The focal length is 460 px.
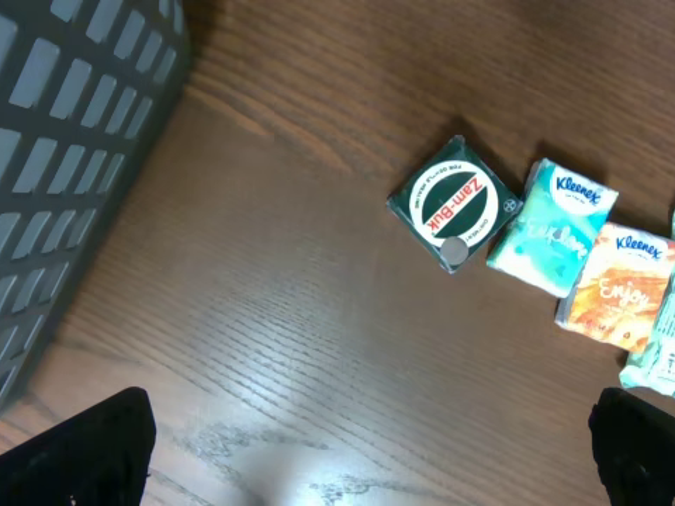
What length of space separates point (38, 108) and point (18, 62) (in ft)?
0.080

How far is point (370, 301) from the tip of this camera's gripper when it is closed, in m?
0.220

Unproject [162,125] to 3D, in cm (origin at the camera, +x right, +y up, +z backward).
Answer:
(-11.7, 8.6, -31.5)

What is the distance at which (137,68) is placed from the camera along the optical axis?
23.7 cm

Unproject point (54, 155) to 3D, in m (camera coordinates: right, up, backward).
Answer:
(-0.126, 0.044, -0.212)

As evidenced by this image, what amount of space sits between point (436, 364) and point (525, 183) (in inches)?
5.43

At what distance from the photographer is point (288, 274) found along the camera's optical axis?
31.8cm

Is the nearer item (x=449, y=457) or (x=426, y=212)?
(x=426, y=212)

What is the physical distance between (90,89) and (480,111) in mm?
226

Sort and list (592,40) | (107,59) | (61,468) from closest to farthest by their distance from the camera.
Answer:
(61,468)
(107,59)
(592,40)

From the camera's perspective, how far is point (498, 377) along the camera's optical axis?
0.309 meters

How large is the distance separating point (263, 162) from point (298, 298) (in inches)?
3.78

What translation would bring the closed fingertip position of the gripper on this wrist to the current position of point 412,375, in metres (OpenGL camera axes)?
(0.047, -0.052, -0.219)

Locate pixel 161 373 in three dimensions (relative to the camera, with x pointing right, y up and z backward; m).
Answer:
(-0.124, -0.085, -0.329)

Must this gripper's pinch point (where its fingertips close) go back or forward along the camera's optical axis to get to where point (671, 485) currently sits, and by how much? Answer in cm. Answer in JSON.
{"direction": "back", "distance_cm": 3.1}

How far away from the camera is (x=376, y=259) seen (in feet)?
1.023

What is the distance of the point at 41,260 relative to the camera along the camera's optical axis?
0.252m

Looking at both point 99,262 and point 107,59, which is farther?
point 99,262

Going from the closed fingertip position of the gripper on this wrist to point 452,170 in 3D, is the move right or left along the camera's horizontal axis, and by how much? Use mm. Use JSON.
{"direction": "right", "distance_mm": 66}

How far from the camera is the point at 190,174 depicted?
1.047ft

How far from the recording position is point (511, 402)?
0.310m

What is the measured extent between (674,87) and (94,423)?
14.41 inches

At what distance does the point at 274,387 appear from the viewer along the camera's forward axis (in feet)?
1.060

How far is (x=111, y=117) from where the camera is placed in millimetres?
239

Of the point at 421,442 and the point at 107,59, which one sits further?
the point at 421,442

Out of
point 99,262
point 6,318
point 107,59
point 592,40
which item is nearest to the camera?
point 107,59

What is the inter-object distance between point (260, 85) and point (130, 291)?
0.169m
